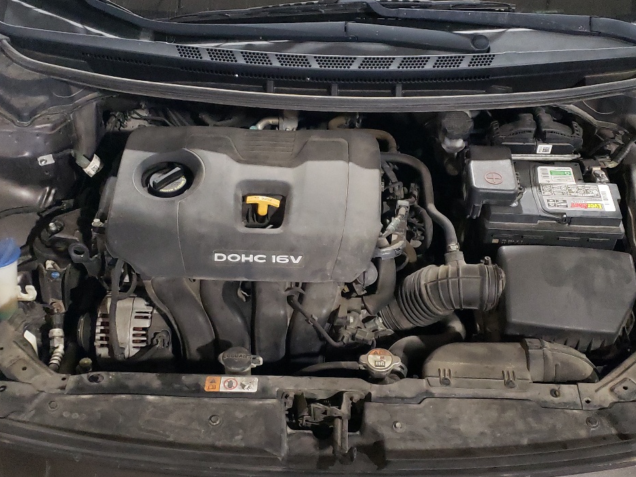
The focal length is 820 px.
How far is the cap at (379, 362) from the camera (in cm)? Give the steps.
Opposite edges: (360, 364), (404, 364)
True size ≈ 6.6 cm
Size in pixels = 404 - 360 = 44 px
Depth = focal length * true size / size in pixels = 820 * 6.6 / 44 = 123.0 cm
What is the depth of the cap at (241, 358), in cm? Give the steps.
Opposite edges: (218, 359), (263, 359)
True size ≈ 6.7 cm
Size in pixels = 263 - 218 = 45 px
Depth = focal length * true size / size in pixels = 820 * 6.7 / 45 = 122.1 cm
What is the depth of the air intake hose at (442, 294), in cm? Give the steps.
Opposite edges: (380, 311), (504, 280)
True size ≈ 22.3 cm
Size in pixels = sqrt((504 - 380)^2 + (311 - 280)^2) = 128 px
Depth = focal length * true size / size in pixels = 820 * 22.3 / 128 = 142.9 cm
